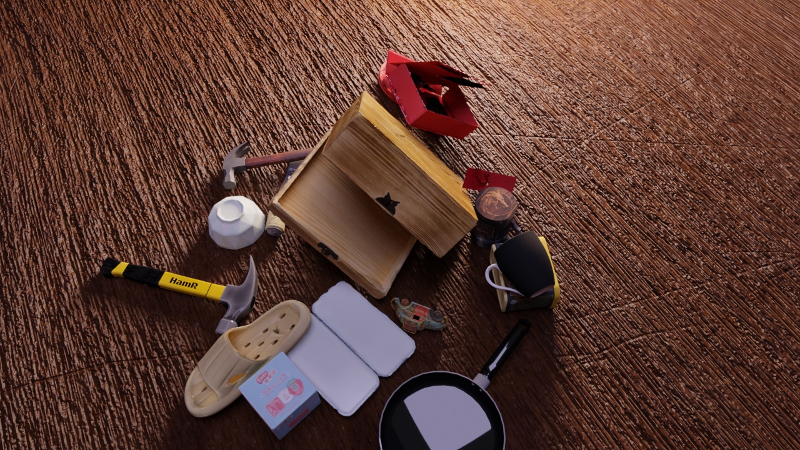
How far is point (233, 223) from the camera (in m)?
1.143
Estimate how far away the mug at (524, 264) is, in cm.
101.8
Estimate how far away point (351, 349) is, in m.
1.017
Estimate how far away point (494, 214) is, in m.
1.092
